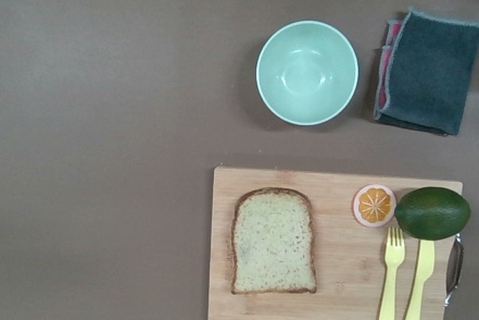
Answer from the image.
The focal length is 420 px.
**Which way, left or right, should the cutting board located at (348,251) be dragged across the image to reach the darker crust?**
left

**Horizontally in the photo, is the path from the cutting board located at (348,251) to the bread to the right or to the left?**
left

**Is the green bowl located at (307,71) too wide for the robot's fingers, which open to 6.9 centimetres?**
yes

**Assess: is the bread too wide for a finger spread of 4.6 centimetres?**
yes

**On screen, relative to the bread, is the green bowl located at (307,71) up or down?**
up

